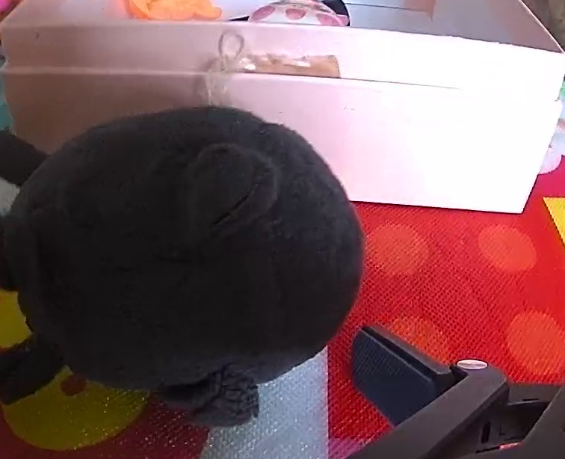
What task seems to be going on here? The gripper seems to be handling soft toys or small items near a box, perhaps to put them into it.
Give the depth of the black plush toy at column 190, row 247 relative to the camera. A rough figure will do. Roughly 10cm.
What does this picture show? A dark, round plush toy lies on a colourful mat with a red area and pale dots, in front of a pale pink box with a twine bow, with part of a black gripper at the lower right.
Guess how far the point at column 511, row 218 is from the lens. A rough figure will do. About 20cm.
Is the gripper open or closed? It can't be told for sure, because only part of the gripper is in view at the lower right.
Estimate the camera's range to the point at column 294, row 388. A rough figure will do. 15cm, roughly.
